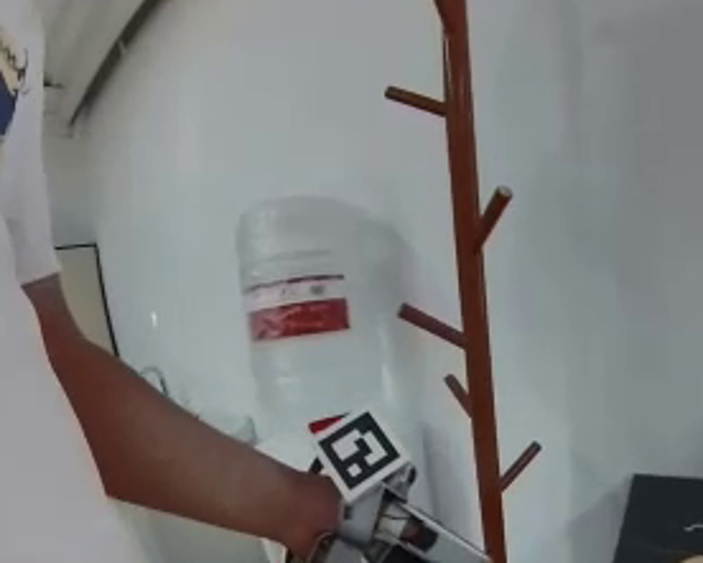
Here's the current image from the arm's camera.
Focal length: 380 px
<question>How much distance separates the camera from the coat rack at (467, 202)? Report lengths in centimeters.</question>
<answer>45.1 centimeters</answer>
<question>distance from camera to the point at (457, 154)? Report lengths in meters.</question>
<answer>0.460 meters</answer>
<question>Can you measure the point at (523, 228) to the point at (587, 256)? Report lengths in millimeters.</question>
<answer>124 millimeters</answer>
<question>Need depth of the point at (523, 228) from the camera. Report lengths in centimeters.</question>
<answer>64.9 centimeters</answer>
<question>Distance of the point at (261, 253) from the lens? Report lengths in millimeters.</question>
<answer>757 millimeters</answer>
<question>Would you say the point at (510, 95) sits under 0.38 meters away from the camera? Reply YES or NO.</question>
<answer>NO</answer>
